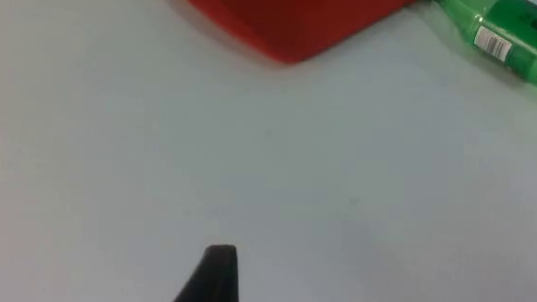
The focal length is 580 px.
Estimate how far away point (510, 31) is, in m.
0.524
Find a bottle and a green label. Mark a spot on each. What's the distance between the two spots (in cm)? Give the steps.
Bottle: pixel (496, 20), depth ~ 53.2 cm
Green label: pixel (522, 25), depth ~ 52.1 cm
Difference across the image ~ 1.9 cm
Depth difference = 53.2 - 52.1 = 1.1 cm
Straight-line distance = sqrt(difference across the image**2 + depth difference**2) = sqrt(1.9**2 + 1.1**2) = 2.2 cm
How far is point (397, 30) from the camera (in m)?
0.599
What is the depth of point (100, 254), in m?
0.436
